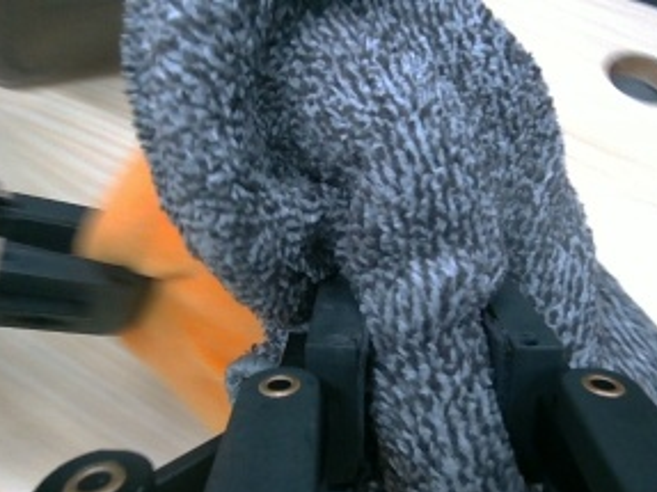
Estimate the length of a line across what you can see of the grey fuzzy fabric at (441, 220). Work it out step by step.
True size ~ 6.1 cm
Endpoints: (257, 310), (562, 162)
Size in pixels = sqrt((562 - 257)**2 + (310 - 162)**2) = 339 px
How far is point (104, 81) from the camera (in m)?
0.27
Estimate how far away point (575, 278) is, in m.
0.10
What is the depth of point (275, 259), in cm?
8.3
